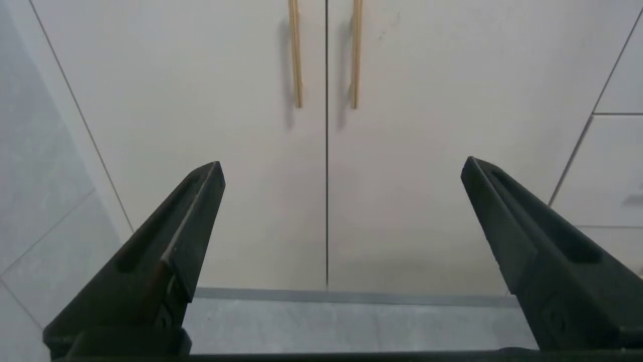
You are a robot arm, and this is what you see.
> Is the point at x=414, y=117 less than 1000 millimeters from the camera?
Yes
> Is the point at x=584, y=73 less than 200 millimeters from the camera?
No
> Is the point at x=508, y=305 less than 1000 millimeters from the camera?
Yes
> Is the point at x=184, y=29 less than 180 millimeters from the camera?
No
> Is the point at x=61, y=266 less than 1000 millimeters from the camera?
Yes
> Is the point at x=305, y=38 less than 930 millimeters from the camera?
Yes
